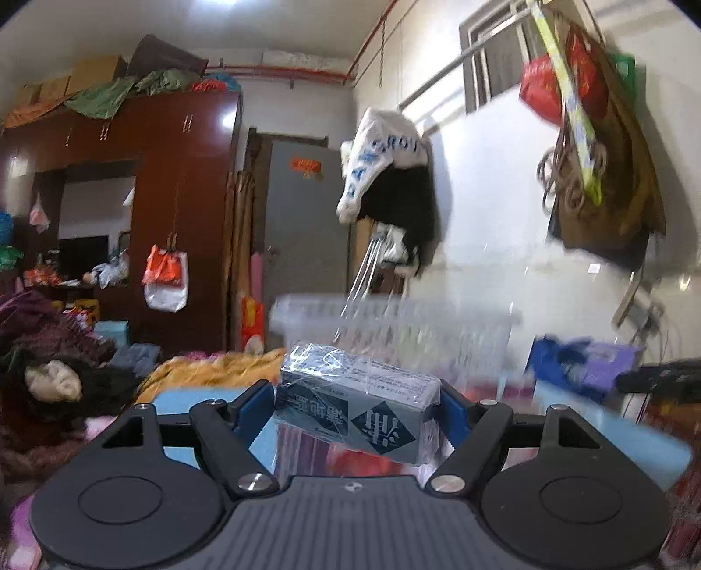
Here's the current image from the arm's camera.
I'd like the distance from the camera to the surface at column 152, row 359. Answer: I'd estimate 125 cm.
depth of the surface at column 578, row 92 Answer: The surface at column 578, row 92 sits about 48 cm away.
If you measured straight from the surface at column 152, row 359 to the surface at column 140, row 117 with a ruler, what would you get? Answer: Straight line: 210 cm.
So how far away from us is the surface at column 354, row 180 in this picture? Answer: Around 132 cm.
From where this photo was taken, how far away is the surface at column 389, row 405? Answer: The depth is 12 cm.
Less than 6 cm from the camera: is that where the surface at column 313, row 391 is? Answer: no
